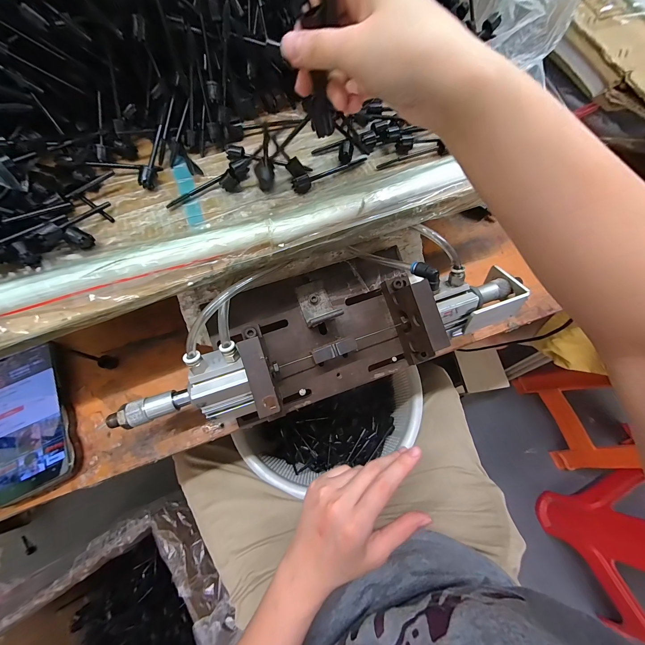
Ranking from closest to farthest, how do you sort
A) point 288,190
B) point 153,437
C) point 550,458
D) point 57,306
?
1. point 57,306
2. point 288,190
3. point 153,437
4. point 550,458

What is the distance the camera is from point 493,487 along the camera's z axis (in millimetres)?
427

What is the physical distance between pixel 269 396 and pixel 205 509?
1.026ft

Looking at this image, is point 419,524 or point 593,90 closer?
point 419,524

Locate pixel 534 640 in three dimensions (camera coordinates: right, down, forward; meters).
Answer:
(0.129, 0.193, 0.168)

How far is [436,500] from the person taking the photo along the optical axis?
1.411 feet

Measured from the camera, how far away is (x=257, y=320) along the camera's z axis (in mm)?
317

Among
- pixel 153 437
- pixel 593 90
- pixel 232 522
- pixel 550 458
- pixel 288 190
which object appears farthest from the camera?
pixel 550 458

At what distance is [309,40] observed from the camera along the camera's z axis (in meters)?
0.178

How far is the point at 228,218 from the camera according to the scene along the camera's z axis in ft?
0.840

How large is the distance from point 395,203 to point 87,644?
3.171 ft

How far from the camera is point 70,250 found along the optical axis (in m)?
0.239

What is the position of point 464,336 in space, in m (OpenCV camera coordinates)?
(0.193, 0.019, 0.374)

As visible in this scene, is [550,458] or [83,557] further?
[550,458]

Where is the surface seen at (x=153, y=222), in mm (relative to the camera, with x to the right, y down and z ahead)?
(-159, -94, 259)

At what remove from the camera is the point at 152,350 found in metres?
0.349

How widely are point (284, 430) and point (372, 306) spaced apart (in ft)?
1.022

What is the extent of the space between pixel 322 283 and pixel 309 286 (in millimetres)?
16

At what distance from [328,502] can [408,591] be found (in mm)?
150

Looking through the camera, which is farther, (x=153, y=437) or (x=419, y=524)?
(x=153, y=437)

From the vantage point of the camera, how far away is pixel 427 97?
16.4 cm

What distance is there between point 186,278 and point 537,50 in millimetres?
447

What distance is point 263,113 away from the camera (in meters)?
0.314
